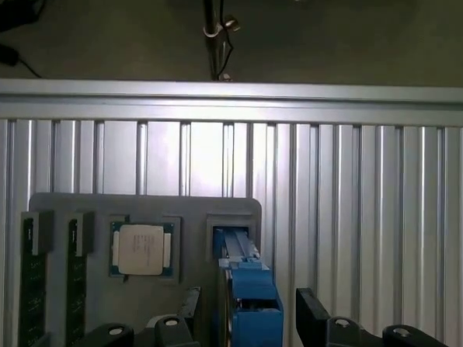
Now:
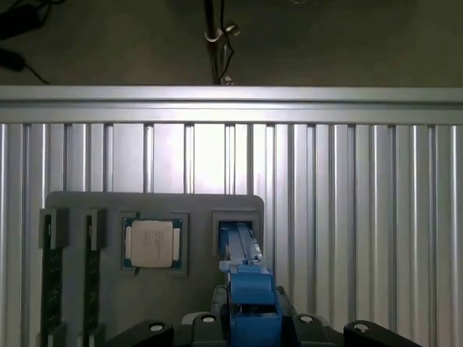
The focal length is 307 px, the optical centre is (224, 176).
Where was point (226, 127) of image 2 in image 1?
[224, 126]
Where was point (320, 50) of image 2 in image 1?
[320, 49]
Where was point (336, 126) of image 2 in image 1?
[341, 127]
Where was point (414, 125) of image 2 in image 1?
[422, 126]
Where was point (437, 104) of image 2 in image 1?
[447, 104]
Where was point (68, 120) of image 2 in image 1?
[56, 116]
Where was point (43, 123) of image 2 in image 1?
[30, 119]
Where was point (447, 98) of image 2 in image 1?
[458, 98]
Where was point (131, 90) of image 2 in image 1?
[123, 85]
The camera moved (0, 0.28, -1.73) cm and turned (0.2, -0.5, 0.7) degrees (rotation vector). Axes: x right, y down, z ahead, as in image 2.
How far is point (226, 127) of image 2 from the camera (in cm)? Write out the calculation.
Match in image 1: (224, 126)
Lens distortion: small
With the camera's turn undone = (224, 126) rotated by (-0.2, 0.5, -0.7) degrees = (226, 127)
Shift in x = 226 - 226 = 0 px, too small to triangulate
Estimated depth ≈ 29.9 cm
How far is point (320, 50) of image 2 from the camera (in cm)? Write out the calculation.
Match in image 1: (320, 49)
Lens distortion: small
With the camera's turn undone = (320, 49) rotated by (-0.2, 0.5, -0.7) degrees = (321, 49)
Shift in x = 321 - 320 = 1 px, too small to triangulate
Estimated depth ≈ 113.1 cm
